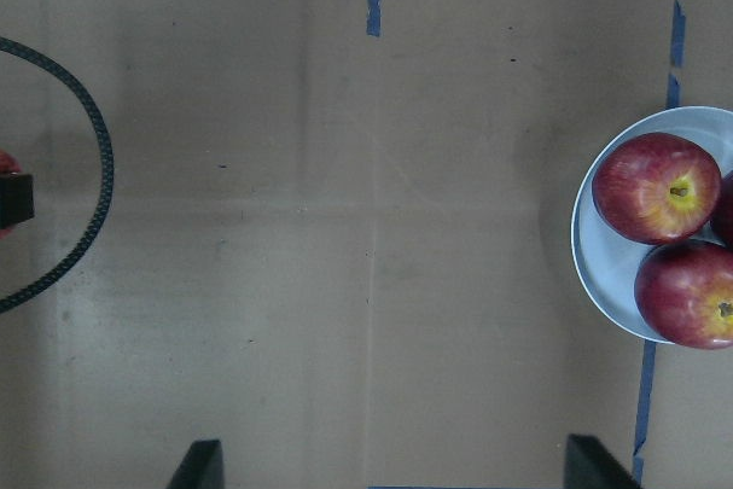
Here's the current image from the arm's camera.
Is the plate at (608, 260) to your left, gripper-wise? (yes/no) No
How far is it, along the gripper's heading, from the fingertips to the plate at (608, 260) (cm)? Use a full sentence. In the pointing direction, the distance still to close between the jaws and the plate at (608, 260) is 28.8 cm.
